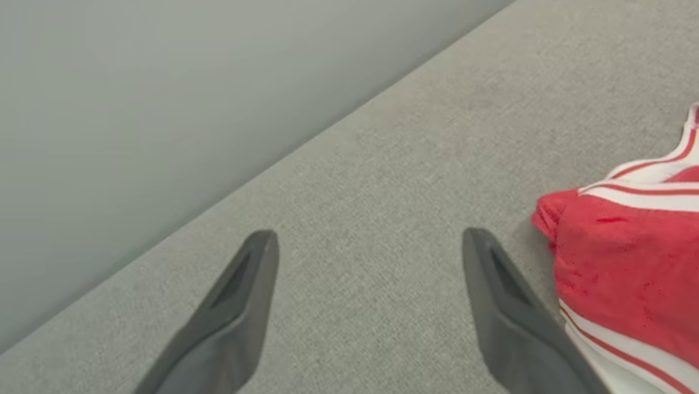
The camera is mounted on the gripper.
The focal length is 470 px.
How much distance separates the camera from the pale wall at (x=28, y=74) in cm? Tell me briefly.
=> Estimated at 41.1cm.
Pixel (x=386, y=35) vs pixel (x=593, y=72): is the first one nearer the camera?
=> no
closer to camera: pixel (x=74, y=49) or pixel (x=50, y=303)? Answer in a sentence.
=> Pixel (x=74, y=49) sits closer.
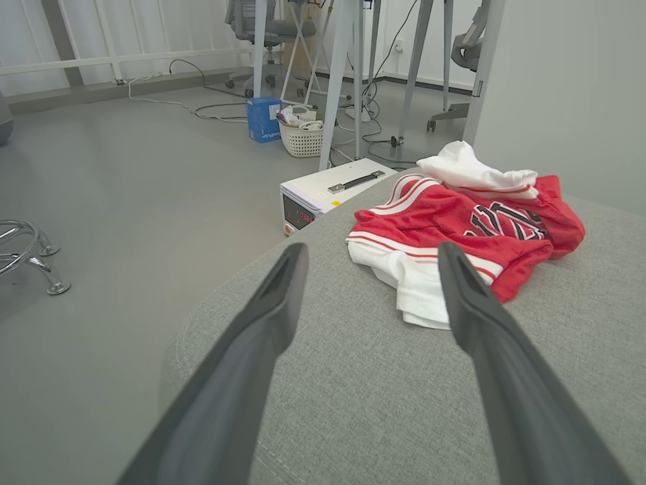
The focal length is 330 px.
How much distance separates the camera from pixel (x=163, y=125) in cm? Tell me briefly.
=> Estimated at 209.3cm.
The small basket at (x=302, y=138) vs pixel (x=313, y=43): is the first one nearer the camera?
=> yes
closer to camera: pixel (x=23, y=149) or pixel (x=639, y=145)? Answer in a sentence.
=> Pixel (x=639, y=145) sits closer.
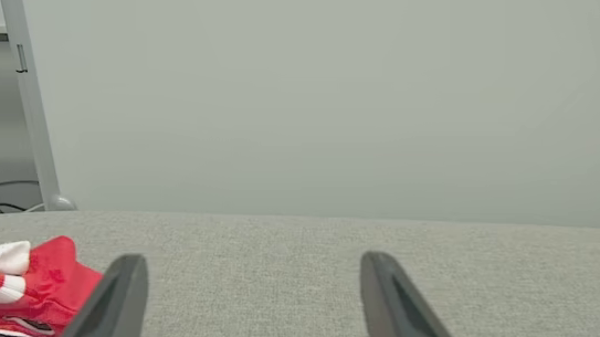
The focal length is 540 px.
How much distance separates the camera from pixel (x=44, y=58) in cm? Tell me briefly.
=> Estimated at 66.2cm.
Pixel (x=341, y=297) vs pixel (x=46, y=55): is the first one nearer the camera?
=> yes
closer to camera: pixel (x=72, y=295) or pixel (x=95, y=134)? Answer in a sentence.
=> Pixel (x=72, y=295) sits closer.
